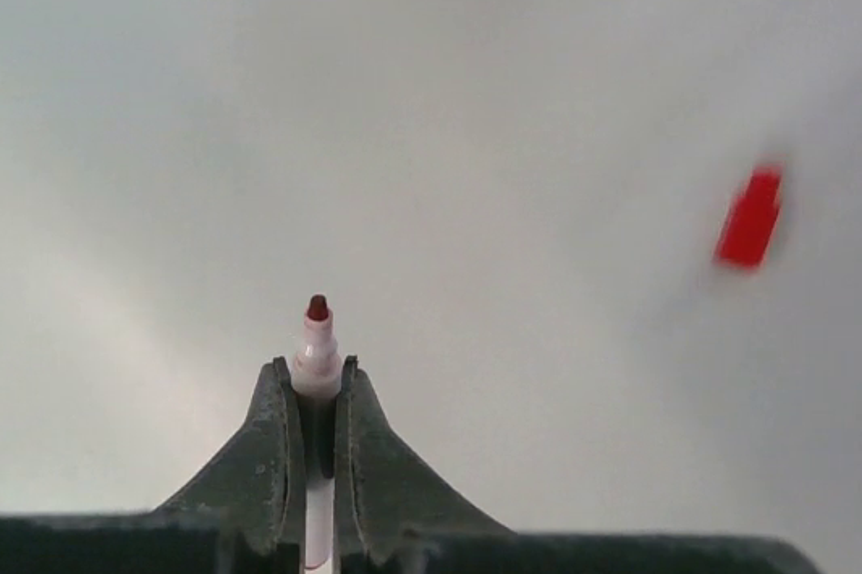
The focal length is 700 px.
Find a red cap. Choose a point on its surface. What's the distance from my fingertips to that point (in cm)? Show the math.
Where the fingertips would meet: at (321, 378), depth: about 14.9 cm
Red cap: at (749, 217), depth: about 23.5 cm
Forward = object depth - fingertip depth = 23.5 - 14.9 = 8.6 cm
Right of the fingertips: about 14.4 cm
Down from the fingertips: about -4.5 cm
Total distance = sqrt(forward^2 + right^2 + down^2) = sqrt(8.6^2 + 14.4^2 + (-4.5)^2) = 17.4 cm
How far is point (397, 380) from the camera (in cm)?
27.2
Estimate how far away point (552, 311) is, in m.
0.257
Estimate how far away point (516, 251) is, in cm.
26.1
